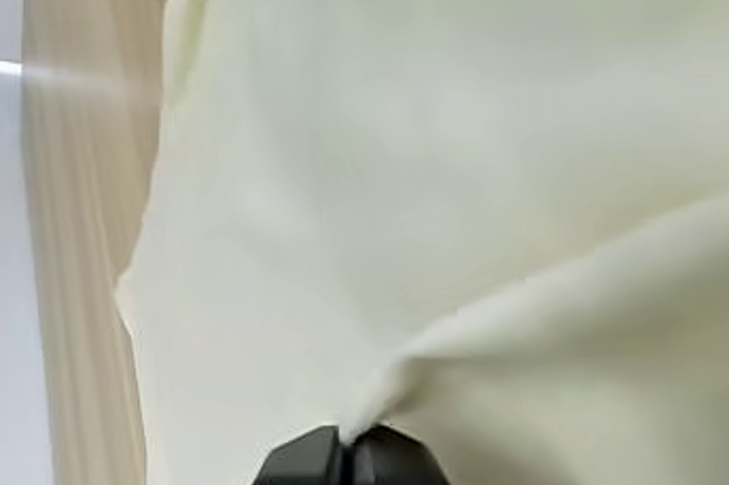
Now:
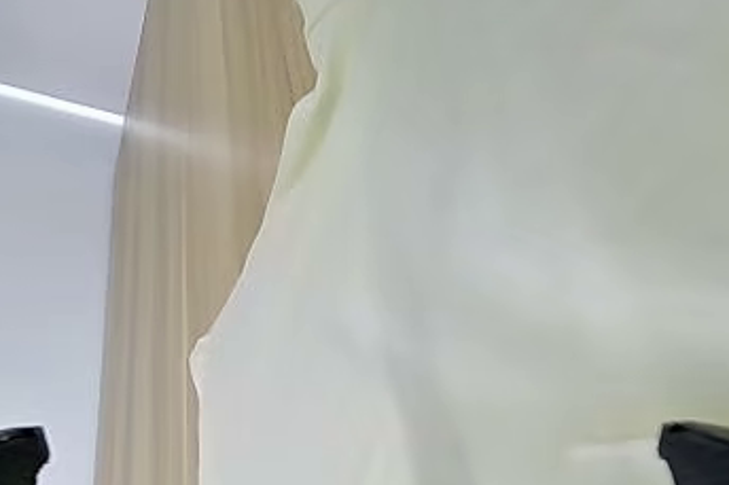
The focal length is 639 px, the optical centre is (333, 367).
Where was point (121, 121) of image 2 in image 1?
[19, 70]
